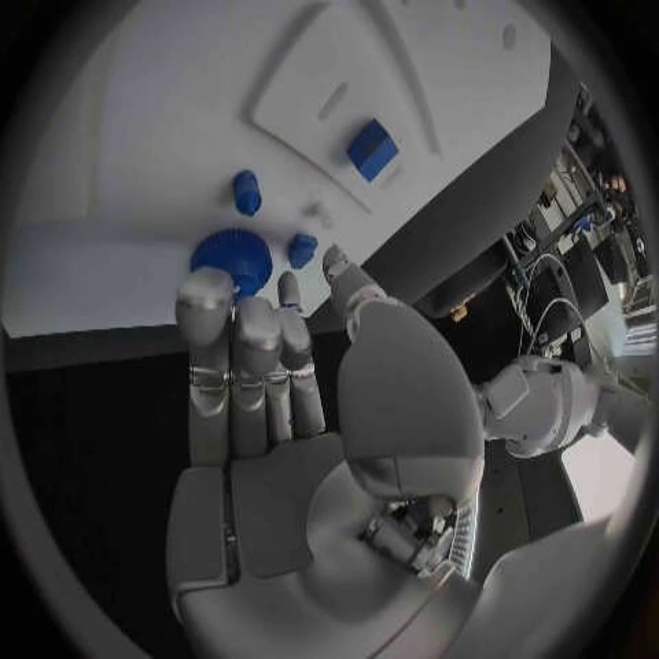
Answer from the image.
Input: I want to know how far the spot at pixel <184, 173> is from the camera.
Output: approx. 67 millimetres
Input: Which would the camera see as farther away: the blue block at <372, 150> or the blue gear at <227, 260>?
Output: the blue gear
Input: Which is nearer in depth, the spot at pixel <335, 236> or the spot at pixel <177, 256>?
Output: the spot at pixel <177, 256>
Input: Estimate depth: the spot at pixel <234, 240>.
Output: approx. 110 millimetres
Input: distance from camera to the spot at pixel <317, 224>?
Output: approx. 143 millimetres
